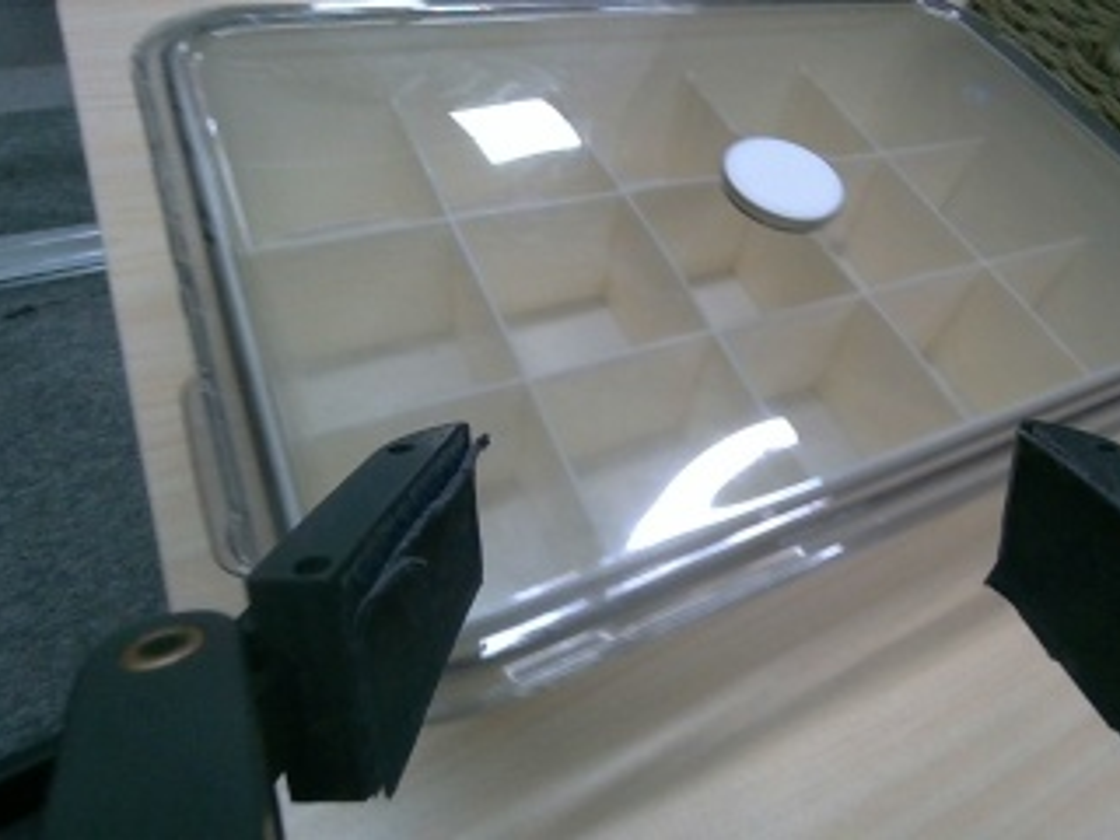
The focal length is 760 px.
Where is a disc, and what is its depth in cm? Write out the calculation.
Position in the image: (782, 180)
Edges: (723, 155), (838, 212)
Apparent span = √((838 − 723)² + (212 − 155)²) = 128 px
Physical span ≈ 3.7 cm
Distance from the camera = focal length × physical span / apparent span = 760 × 3.7 / 128 = 22.0 cm
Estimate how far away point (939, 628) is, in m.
0.236
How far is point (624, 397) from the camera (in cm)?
22.3
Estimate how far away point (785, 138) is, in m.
0.339
